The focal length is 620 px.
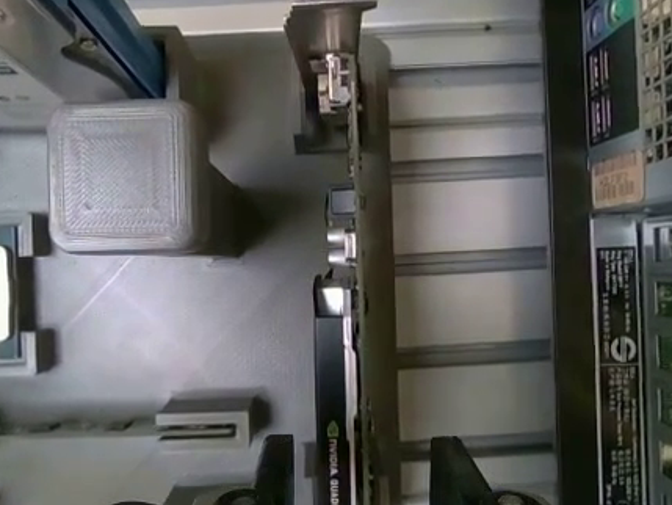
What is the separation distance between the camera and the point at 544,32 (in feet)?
0.804

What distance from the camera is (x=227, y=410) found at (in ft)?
0.764

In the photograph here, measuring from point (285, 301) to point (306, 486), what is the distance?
7.5 cm

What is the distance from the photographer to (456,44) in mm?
263

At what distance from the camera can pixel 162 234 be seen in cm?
11.6

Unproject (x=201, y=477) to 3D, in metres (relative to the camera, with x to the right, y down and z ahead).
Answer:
(-0.055, 0.093, 0.251)

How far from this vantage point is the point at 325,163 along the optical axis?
10.05 inches

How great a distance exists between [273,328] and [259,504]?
0.482ft

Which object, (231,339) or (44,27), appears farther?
(231,339)

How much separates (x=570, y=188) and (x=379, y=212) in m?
0.075

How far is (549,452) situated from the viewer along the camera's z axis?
262 mm

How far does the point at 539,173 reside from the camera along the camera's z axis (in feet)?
0.861

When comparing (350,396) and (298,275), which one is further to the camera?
(298,275)

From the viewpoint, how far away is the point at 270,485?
0.399 ft

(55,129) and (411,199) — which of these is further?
(411,199)

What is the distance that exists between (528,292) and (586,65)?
0.093 meters

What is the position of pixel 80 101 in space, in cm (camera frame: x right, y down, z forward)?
(-8.7, -5.1, 20.8)
